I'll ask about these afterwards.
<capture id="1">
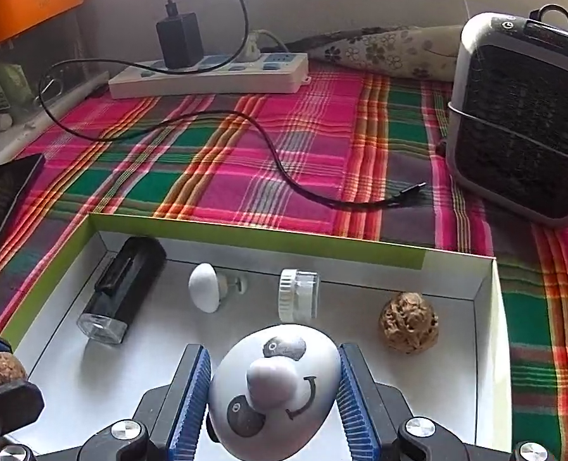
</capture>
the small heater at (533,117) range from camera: 198 mm
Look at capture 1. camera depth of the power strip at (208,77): 419 mm
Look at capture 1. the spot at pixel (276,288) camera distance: 212 mm
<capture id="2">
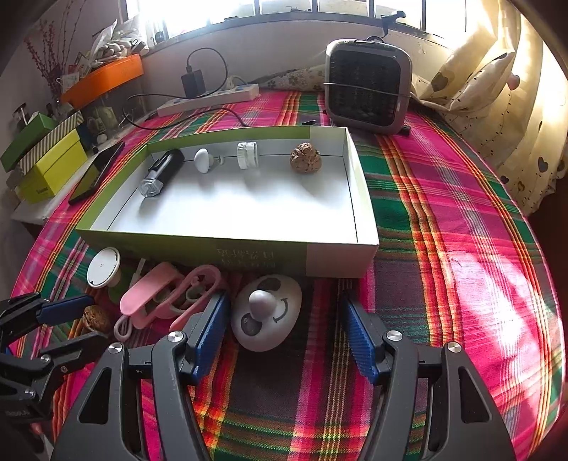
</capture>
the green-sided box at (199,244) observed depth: 118 mm
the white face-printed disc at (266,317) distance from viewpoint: 99 mm
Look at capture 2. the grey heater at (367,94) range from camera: 219 mm
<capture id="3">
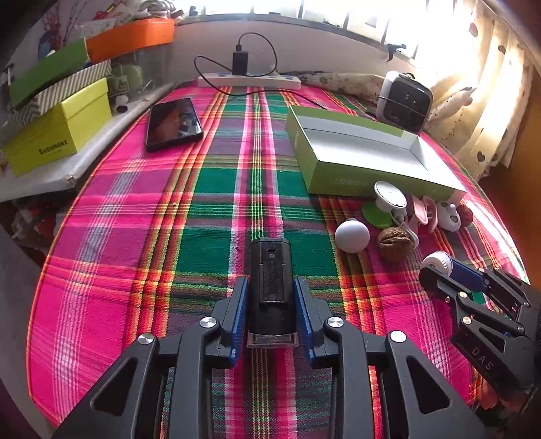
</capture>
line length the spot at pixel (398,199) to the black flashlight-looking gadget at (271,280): 127 mm
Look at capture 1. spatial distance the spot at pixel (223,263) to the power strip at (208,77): 283 mm
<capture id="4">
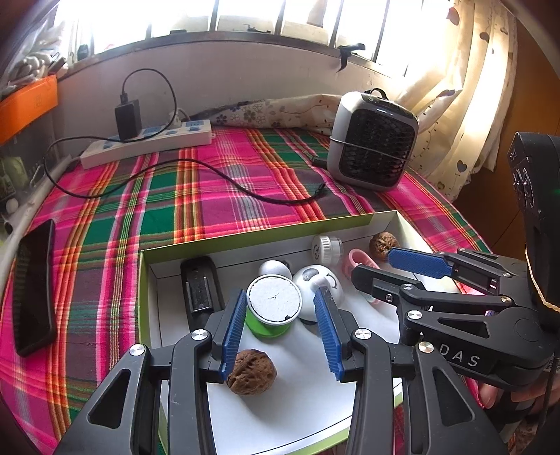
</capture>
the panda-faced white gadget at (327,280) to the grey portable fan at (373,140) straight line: 199 mm
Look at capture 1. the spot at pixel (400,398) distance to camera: 88 mm
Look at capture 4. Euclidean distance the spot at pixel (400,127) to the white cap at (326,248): 197 mm
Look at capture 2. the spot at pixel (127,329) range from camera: 108 mm
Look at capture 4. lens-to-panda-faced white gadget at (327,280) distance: 146 mm
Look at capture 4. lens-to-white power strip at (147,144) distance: 281 mm
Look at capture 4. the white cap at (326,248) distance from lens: 165 mm
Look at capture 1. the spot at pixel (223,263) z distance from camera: 222 mm
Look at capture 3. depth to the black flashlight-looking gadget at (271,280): 114 mm
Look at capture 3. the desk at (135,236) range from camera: 139 mm
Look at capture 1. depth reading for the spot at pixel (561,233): 230 mm
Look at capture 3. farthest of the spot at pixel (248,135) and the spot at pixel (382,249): The spot at pixel (248,135)
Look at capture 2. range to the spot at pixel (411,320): 109 mm
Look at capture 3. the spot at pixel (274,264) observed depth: 119 mm
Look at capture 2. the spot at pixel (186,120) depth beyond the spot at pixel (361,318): 269 mm
